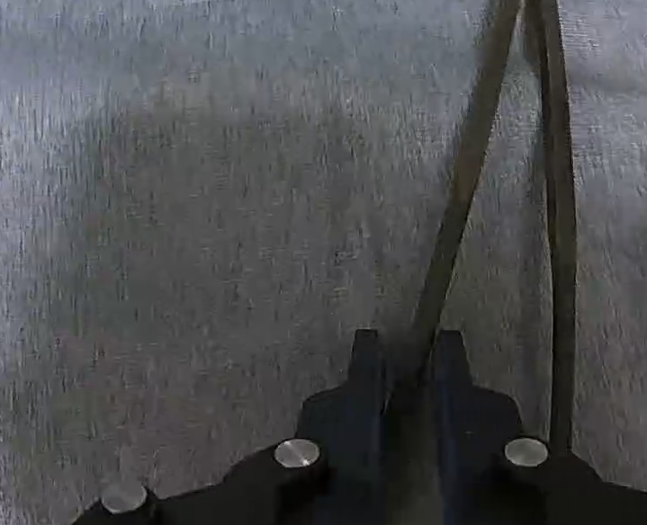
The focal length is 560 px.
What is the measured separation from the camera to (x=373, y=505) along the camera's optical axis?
0.076 meters

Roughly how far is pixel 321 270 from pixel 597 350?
0.077m

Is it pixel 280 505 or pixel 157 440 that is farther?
pixel 157 440

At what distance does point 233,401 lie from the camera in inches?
4.91

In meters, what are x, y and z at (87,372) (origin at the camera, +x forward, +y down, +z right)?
(0.123, 0.027, -0.057)

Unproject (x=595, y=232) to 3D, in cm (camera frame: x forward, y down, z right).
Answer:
(14.4, -0.8, 7.7)

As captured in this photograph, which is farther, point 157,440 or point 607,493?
point 157,440

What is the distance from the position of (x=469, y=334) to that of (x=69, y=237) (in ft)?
0.341

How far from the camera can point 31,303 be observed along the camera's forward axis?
0.415 feet

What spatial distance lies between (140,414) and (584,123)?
149mm

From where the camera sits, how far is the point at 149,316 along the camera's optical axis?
12.9 cm

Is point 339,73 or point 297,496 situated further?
point 339,73

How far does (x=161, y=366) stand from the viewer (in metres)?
0.125

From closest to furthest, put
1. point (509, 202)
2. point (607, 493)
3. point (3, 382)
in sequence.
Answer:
point (607, 493) → point (3, 382) → point (509, 202)

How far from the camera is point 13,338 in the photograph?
123mm

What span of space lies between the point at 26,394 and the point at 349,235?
92 millimetres

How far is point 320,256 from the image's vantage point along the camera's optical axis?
13.6 cm

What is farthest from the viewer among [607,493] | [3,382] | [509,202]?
[509,202]

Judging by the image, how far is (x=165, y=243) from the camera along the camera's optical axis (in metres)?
0.134

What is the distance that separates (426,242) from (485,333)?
2.8cm

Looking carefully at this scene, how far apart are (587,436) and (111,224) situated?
0.134 m

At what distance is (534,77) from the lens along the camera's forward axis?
6.13 inches

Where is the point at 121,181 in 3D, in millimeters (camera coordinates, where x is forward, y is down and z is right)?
(138, -20, -54)
